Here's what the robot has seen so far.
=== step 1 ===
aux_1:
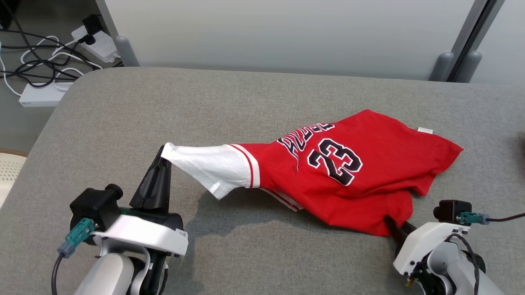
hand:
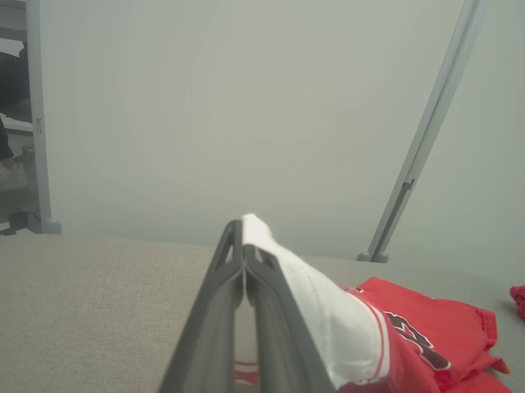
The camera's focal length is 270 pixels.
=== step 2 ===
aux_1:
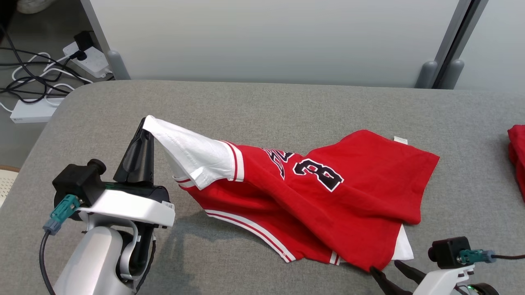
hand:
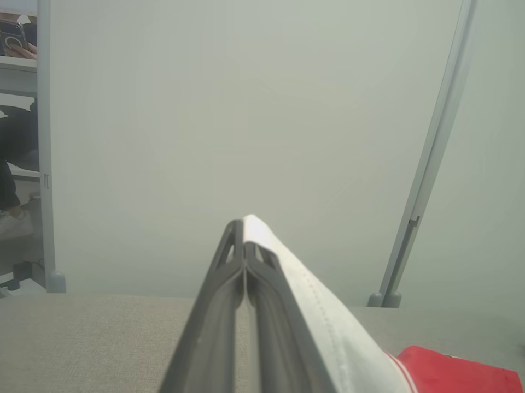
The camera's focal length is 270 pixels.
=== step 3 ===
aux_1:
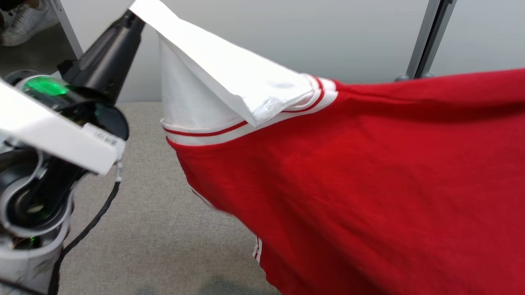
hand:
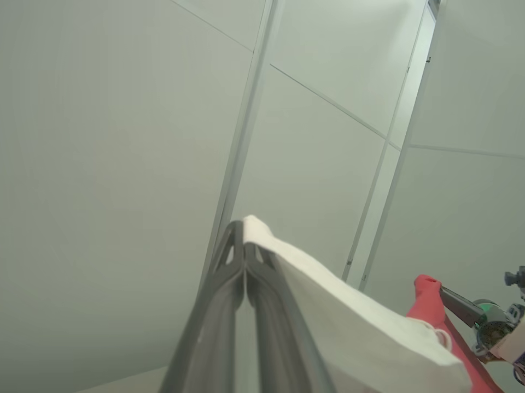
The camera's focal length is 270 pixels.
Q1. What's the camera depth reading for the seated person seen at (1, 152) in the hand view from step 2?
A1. around 119.3 cm

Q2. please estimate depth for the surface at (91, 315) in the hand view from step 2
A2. around 37.7 cm

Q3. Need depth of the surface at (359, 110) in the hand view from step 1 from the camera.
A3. around 72.7 cm

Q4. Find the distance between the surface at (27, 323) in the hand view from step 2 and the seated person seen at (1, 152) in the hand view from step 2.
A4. around 130.9 cm

